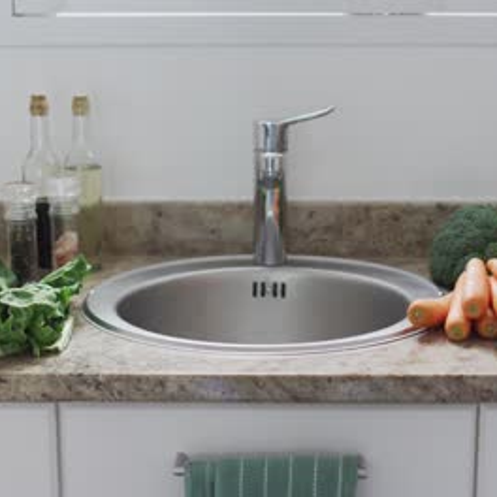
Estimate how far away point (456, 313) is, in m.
1.32
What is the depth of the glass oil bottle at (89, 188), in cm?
175.6
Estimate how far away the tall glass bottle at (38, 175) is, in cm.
176.4
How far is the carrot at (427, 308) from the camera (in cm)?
136.1
